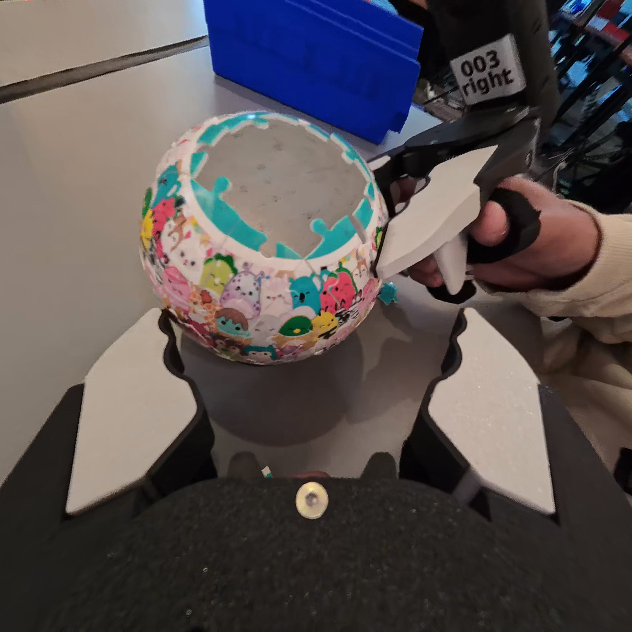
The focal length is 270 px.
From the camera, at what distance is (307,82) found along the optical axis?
363 mm

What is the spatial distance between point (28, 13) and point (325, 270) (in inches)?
22.42

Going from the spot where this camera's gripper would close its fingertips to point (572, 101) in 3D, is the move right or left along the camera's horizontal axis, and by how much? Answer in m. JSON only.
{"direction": "right", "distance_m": 2.698}

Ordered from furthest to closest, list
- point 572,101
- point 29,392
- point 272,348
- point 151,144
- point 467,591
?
point 572,101, point 151,144, point 29,392, point 272,348, point 467,591

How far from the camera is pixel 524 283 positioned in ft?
0.688

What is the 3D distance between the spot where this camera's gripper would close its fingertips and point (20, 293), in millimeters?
191

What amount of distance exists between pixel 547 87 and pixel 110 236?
309 mm

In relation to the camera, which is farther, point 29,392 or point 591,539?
point 29,392

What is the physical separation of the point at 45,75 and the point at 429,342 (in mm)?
487

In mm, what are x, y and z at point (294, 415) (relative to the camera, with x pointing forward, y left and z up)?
(178, 15, -67)

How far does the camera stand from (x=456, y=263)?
13.9 cm

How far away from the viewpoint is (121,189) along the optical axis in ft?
0.771

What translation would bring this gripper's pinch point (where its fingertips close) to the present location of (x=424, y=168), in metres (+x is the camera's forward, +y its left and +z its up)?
(0.033, -0.073, 0.088)

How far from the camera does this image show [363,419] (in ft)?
0.620

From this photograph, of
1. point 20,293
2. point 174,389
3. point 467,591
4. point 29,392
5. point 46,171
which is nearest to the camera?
point 467,591

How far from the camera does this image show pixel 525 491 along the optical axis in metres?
0.054

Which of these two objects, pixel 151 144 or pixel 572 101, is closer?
pixel 151 144

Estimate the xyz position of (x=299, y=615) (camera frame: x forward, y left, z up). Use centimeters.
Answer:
(3.7, 0.2, -4.2)

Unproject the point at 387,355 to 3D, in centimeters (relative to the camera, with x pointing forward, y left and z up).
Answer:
(22.1, -5.9, -3.3)

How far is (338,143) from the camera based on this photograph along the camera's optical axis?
4.45 inches

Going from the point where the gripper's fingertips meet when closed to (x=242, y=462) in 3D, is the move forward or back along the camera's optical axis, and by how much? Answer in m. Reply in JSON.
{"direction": "back", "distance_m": 0.085}

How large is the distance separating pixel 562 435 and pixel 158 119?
1.362 ft

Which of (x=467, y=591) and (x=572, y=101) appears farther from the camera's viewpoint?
(x=572, y=101)

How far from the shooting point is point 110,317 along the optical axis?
17.8 cm

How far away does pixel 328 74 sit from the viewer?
34.9 cm

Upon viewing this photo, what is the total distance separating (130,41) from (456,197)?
52.1cm

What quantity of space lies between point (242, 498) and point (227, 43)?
1.655ft
